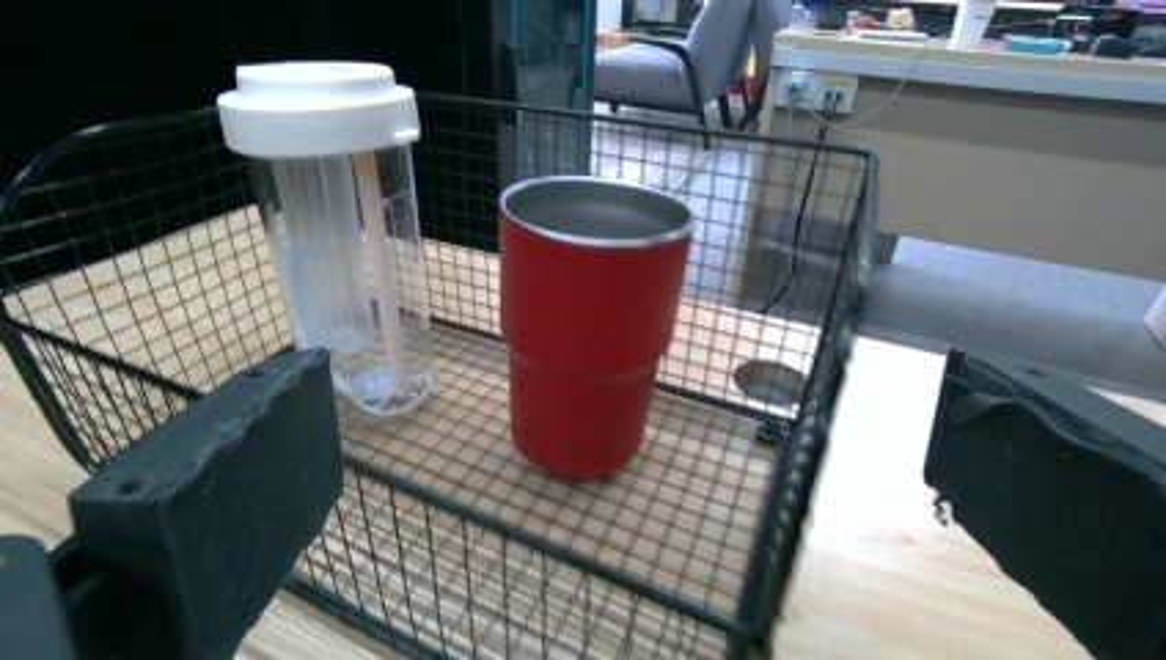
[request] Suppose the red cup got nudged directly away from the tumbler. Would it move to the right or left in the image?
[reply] right
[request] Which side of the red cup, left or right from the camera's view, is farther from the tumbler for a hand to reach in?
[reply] right
